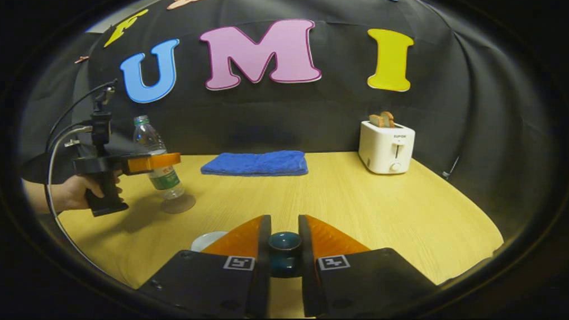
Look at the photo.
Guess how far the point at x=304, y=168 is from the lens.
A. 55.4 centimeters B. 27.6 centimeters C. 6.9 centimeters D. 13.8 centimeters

A

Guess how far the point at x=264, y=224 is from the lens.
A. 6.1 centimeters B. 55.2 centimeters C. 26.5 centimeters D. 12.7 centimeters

D

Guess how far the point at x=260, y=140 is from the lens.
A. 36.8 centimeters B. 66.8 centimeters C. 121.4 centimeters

B

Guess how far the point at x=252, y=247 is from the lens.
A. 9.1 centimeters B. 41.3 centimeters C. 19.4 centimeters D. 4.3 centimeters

A

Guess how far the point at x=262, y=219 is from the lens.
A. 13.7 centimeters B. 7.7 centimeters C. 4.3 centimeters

A

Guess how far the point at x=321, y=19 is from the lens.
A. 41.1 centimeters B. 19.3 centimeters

A

